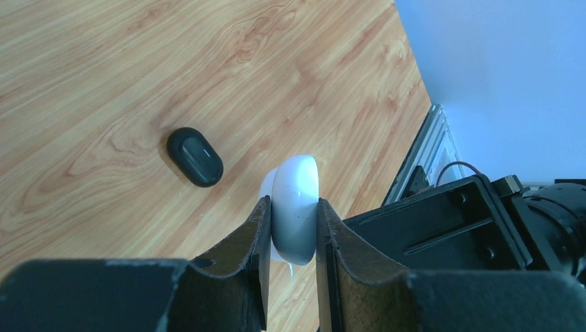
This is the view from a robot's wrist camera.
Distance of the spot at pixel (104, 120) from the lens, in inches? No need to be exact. 10 inches
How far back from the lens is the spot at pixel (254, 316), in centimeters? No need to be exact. 8 centimeters
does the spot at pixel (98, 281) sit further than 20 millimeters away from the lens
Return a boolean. true
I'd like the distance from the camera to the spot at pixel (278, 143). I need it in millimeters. 396 millimeters
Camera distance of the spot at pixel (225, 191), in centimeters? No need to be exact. 34 centimeters
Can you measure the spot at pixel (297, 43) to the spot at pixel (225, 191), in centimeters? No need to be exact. 23 centimeters
